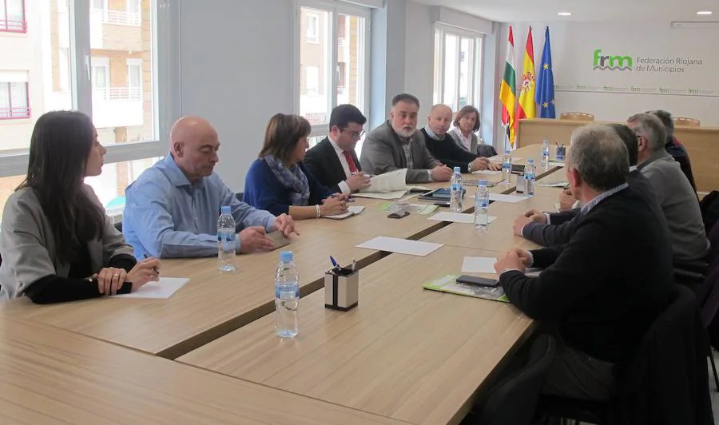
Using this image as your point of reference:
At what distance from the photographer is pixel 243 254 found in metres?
2.80

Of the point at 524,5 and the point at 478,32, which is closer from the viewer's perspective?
the point at 524,5

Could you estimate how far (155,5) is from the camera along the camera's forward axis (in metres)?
5.35

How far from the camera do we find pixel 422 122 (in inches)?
398

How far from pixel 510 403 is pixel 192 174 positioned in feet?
5.99

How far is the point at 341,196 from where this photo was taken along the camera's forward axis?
3.64 m

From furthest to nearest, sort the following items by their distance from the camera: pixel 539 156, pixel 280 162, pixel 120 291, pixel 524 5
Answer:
pixel 524 5
pixel 539 156
pixel 280 162
pixel 120 291

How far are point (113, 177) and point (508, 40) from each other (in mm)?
9119

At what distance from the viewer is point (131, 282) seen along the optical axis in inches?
87.7

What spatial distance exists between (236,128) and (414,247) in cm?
369

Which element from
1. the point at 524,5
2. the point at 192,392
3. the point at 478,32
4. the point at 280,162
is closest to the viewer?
the point at 192,392

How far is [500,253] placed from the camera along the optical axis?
9.35 feet

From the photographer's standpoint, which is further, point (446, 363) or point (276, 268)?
point (276, 268)

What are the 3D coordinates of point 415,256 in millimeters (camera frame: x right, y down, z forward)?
(228, 179, 2781)

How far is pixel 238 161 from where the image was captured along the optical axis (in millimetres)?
6332

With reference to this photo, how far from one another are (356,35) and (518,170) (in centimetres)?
420

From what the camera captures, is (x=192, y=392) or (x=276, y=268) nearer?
(x=192, y=392)

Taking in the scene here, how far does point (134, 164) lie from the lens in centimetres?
561

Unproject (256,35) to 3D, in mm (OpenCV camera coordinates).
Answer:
(-967, -1667, 6379)

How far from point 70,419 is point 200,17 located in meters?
4.83

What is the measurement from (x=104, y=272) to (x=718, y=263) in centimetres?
240

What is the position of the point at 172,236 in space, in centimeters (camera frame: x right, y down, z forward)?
(-74, 9, 267)

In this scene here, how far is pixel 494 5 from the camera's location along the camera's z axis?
10164 mm
